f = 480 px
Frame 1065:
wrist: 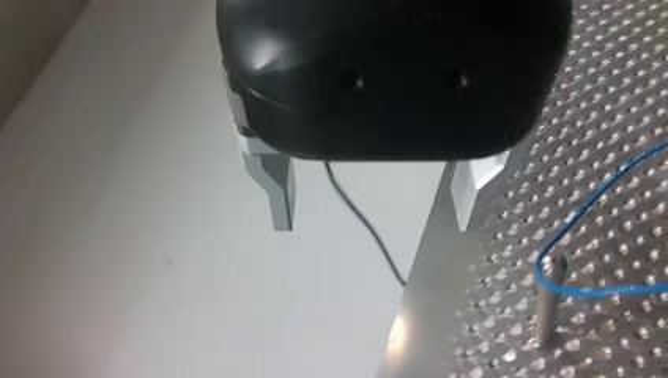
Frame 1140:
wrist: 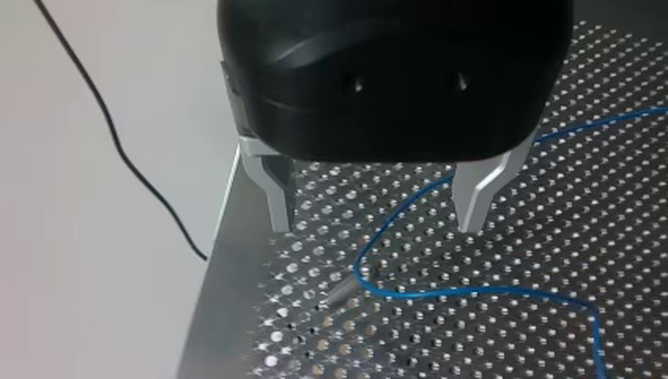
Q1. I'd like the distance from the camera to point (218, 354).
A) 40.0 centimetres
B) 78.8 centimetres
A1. A

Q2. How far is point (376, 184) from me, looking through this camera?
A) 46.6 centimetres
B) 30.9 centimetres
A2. A

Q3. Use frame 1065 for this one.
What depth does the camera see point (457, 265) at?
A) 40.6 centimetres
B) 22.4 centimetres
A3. A

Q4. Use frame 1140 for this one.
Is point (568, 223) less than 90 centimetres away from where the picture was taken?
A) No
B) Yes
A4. B

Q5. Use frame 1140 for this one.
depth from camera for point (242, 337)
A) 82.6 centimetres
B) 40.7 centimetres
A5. B

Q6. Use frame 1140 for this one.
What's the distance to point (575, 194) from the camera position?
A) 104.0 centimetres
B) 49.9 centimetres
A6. B

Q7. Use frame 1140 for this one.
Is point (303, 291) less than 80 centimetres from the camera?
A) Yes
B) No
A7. A

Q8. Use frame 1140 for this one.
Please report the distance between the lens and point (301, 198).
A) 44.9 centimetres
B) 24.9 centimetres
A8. A

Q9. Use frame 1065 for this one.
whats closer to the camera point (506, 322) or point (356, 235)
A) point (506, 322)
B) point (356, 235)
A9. A

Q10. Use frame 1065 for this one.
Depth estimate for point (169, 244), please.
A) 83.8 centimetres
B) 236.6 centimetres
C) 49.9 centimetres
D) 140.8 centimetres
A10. D

